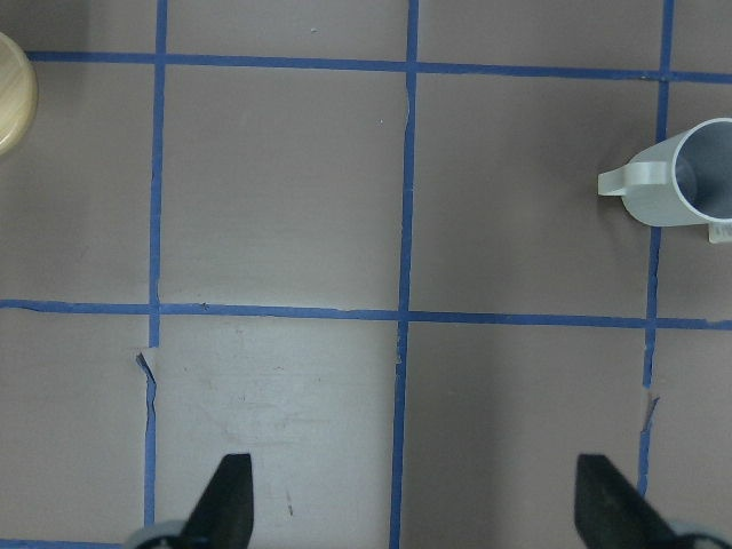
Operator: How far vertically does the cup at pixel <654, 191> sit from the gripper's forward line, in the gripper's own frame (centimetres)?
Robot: 9.6 centimeters up
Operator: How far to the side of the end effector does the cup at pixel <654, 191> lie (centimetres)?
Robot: 22.6 centimeters right
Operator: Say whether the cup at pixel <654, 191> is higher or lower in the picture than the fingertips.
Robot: higher
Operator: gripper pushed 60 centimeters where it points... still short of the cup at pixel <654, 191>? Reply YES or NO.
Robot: NO
